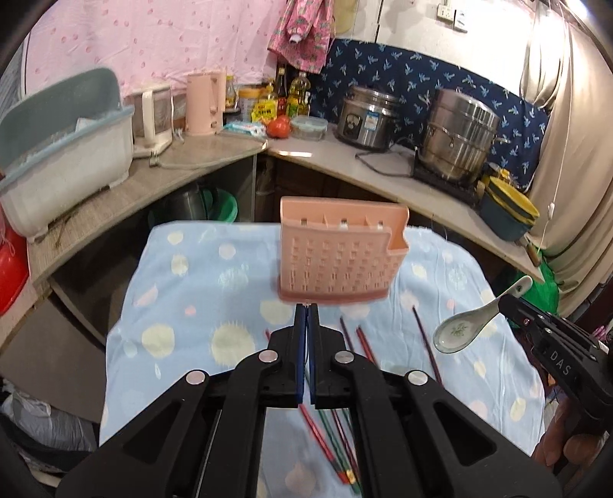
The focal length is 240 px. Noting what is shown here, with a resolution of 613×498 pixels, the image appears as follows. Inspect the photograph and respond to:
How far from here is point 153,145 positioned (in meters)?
0.558

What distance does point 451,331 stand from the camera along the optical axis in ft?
0.671

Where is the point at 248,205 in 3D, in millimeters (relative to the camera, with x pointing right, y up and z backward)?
(-237, 175, -919)

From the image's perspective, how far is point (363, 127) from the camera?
83.2cm

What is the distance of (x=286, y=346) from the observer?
0.086 metres

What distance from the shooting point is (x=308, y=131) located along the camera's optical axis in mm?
840

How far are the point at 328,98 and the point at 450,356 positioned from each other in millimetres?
1303

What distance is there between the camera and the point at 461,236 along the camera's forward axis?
2.053ft

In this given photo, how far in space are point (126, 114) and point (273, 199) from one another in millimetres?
734

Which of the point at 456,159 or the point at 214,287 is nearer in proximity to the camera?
the point at 214,287

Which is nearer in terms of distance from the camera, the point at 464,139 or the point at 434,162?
the point at 464,139

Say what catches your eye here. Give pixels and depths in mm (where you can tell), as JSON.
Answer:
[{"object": "pink perforated utensil holder", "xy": [339, 255], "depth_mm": 303}, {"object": "pink kettle", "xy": [203, 104], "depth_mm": 648}, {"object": "curved counter", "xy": [383, 172], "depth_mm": 750}, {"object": "blue spotted tablecloth", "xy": [192, 291], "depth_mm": 340}, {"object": "rice cooker", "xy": [366, 117], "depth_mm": 801}, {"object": "grey-white dish tub", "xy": [65, 149]}]

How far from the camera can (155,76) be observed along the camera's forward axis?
518mm

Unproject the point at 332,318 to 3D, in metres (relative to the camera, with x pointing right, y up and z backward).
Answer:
(0.039, -0.106, -0.344)

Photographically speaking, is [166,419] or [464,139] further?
[464,139]

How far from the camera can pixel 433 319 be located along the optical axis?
1.172 feet

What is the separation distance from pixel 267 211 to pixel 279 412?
92.6 centimetres

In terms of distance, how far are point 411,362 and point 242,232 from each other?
0.365 meters
